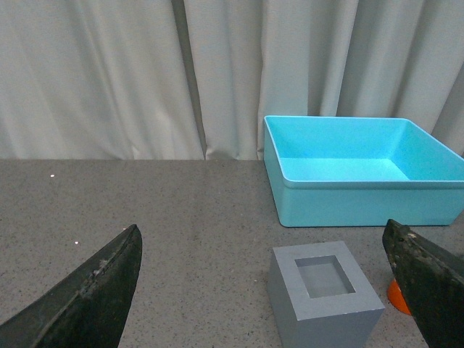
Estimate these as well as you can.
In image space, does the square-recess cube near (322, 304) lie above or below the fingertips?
below
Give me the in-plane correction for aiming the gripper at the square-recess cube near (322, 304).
79 millimeters to the right, 181 millimeters down
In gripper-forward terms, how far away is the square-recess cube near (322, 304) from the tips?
104 millimeters
